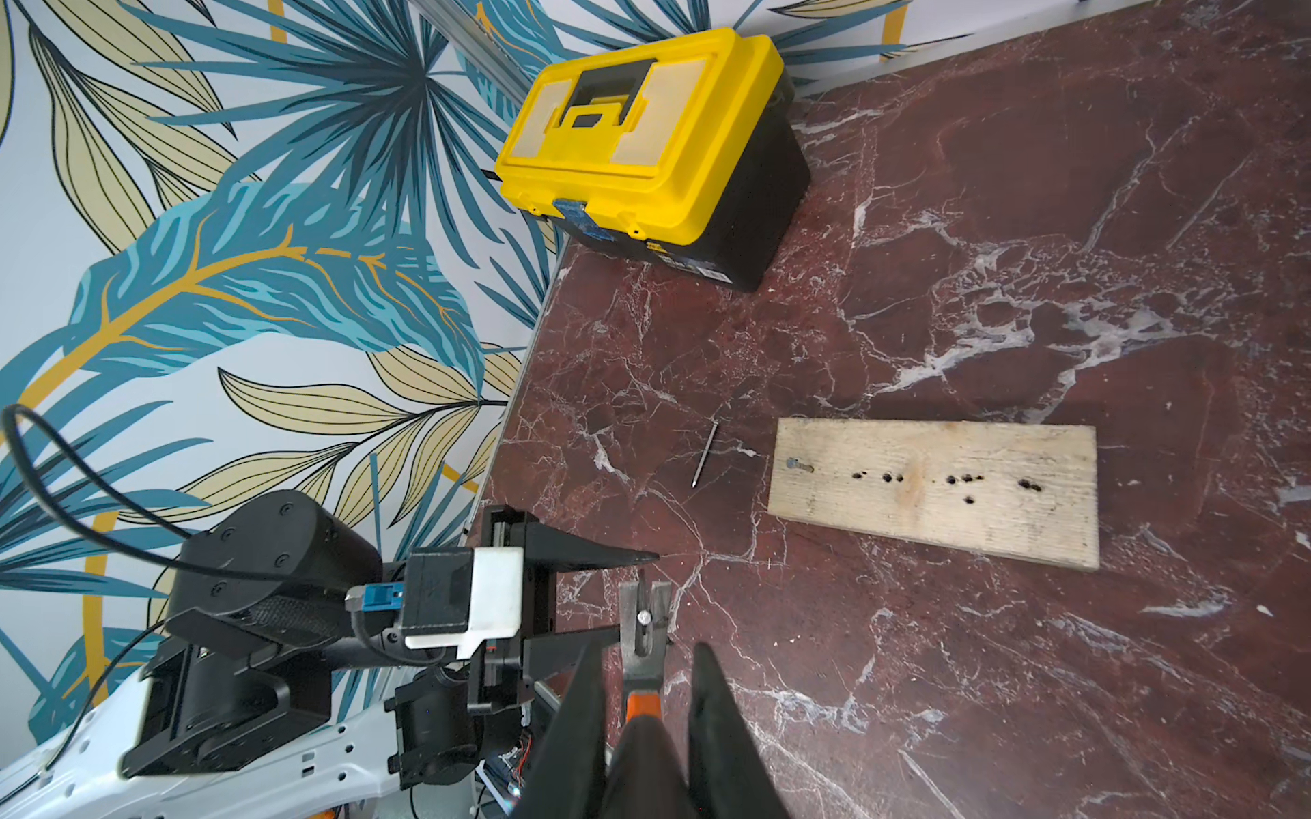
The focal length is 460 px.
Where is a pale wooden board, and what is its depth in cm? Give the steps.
Position in the image: (1017, 521)
Edges: (933, 543), (938, 422)
Span in pixels = √((938 - 933)² + (543 - 422)²) = 121 px
Actual span ≈ 7.9 cm
Distance = focal length · actual span / span in pixels = 460 · 7.9 / 121 = 30.0 cm
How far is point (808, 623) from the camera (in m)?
0.381
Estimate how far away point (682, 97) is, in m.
0.393
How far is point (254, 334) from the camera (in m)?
0.553
